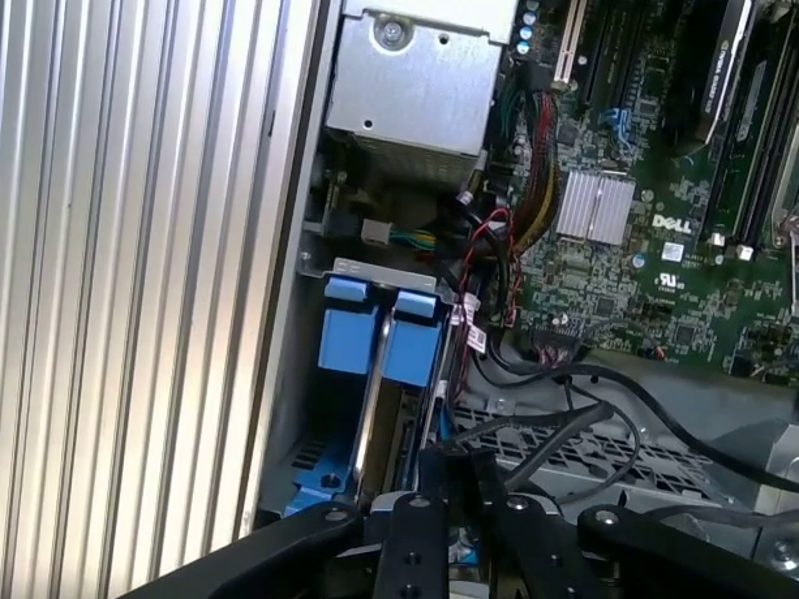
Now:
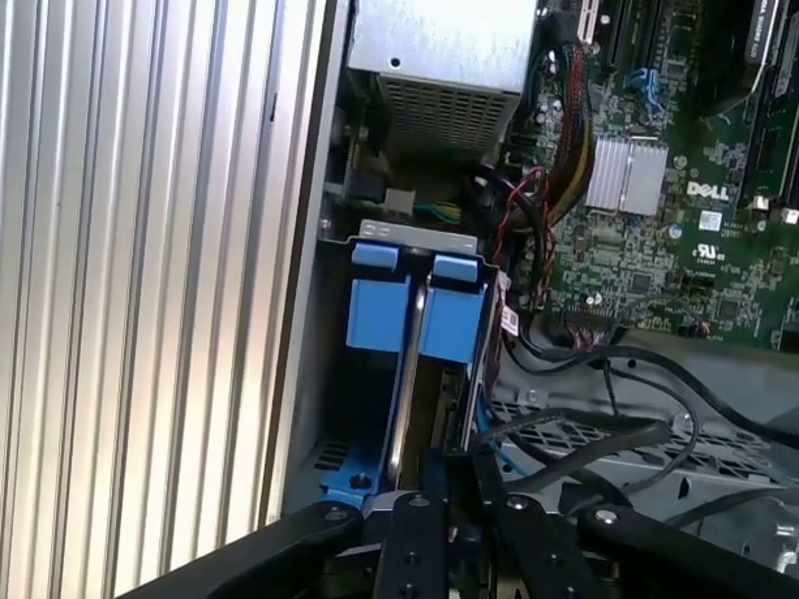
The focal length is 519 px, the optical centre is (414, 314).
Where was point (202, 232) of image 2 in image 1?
[201, 239]
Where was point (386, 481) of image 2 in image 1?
[353, 482]
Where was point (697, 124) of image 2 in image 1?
[665, 162]
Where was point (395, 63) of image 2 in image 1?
[368, 124]
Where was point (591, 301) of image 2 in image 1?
[557, 321]
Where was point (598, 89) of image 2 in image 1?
[574, 123]
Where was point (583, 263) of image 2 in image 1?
[552, 286]
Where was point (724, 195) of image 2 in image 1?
[686, 229]
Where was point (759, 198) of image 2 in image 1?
[716, 235]
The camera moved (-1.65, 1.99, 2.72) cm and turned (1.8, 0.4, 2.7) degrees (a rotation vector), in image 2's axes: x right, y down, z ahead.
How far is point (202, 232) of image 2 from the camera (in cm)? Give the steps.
In image 1: (201, 239)
Lens distortion: small
With the camera's turn undone = (201, 239) rotated by (-1.8, -0.4, -2.7) degrees = (195, 266)
Parallax in y = 266 - 232 = 34 px
Pixels from centre = 266 - 314 = -48 px
Depth = (focal length * move down - pixels from centre * move ahead) / parallax = (519 * 1.99 - (-48) * 2.72) / 34 = (1032.81 - (-130.56)) / 34 = 1163.37 / 34 = 34.2 cm
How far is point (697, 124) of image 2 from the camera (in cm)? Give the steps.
In image 1: (665, 162)
Lens distortion: small
With the camera's turn undone = (665, 162) rotated by (-1.8, -0.4, -2.7) degrees = (651, 169)
Parallax in x = 651 - 697 = -46 px
Pixels from centre = 651 - 414 = 237 px
Depth = (focal length * move right - pixels from centre * move ahead) / parallax = (519 * (-1.65) - 237 * 2.72) / (-46) = (-856.35 - 644.64) / (-46) = -1500.99 / (-46) = 32.6 cm
